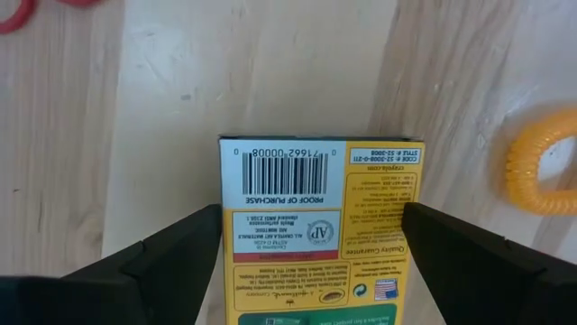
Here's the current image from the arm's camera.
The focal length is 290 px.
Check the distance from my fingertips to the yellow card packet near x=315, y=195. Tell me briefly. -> From the fingertips, the distance to the yellow card packet near x=315, y=195 comes to 1.5 centimetres.
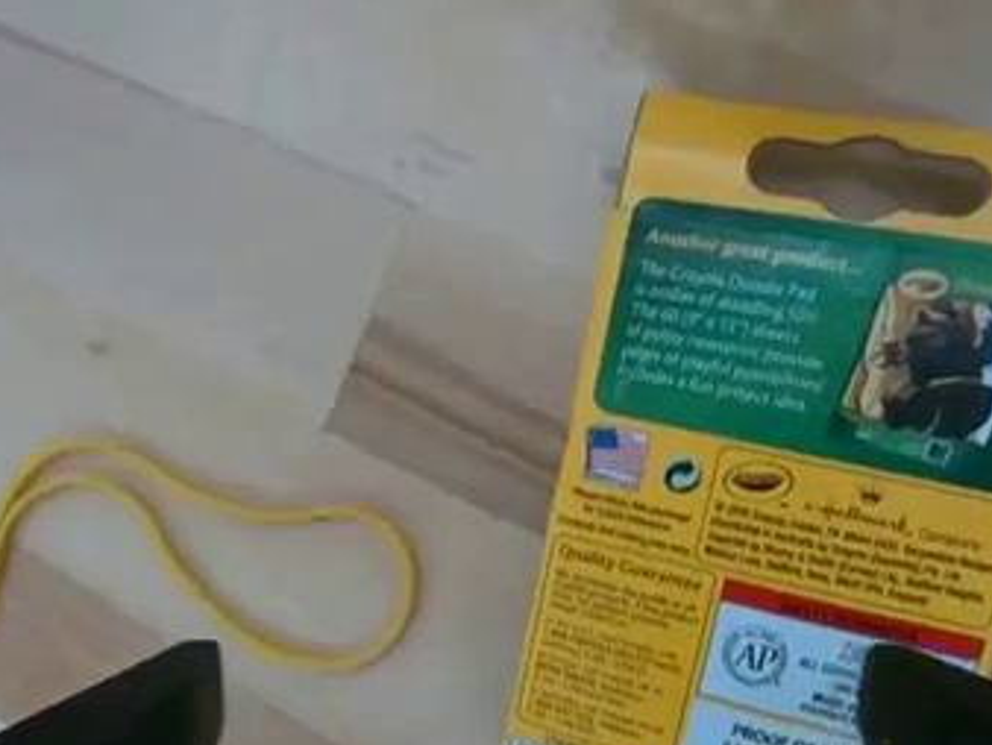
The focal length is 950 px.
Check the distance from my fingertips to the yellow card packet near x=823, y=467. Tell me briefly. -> From the fingertips, the distance to the yellow card packet near x=823, y=467 comes to 5.9 centimetres.
